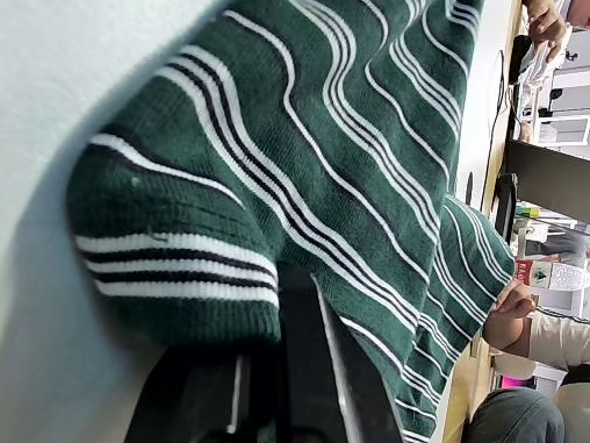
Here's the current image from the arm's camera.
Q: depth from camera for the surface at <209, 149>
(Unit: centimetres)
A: The surface at <209, 149> sits about 7.2 centimetres away.
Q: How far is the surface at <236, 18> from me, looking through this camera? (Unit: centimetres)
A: Somewhere near 8.2 centimetres.
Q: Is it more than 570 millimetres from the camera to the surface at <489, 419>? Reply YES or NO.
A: YES
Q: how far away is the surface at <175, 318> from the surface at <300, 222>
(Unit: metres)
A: About 0.052 metres, straight-line.
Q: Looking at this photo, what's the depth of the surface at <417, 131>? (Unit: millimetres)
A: Its depth is about 147 millimetres.
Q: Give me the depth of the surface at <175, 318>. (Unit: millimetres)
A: The surface at <175, 318> sits about 59 millimetres away.
